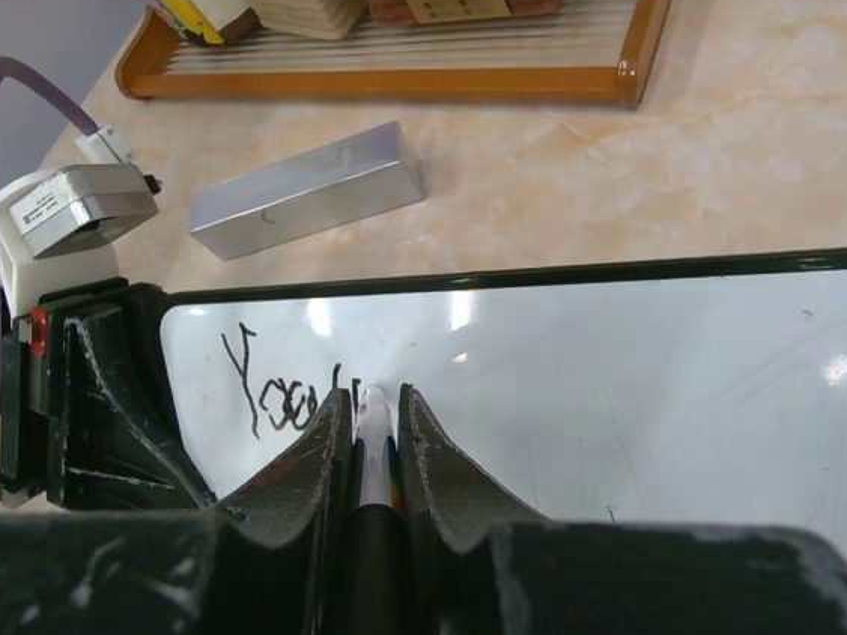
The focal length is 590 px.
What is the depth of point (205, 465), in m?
0.27
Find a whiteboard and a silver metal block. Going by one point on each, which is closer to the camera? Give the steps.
Whiteboard: at (677, 399), depth ≈ 17.8 cm
Silver metal block: at (360, 176), depth ≈ 38.5 cm
Compare the depths: 17.8 < 38.5
Closer: whiteboard
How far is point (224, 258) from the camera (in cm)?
45.5
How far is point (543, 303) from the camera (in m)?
0.19
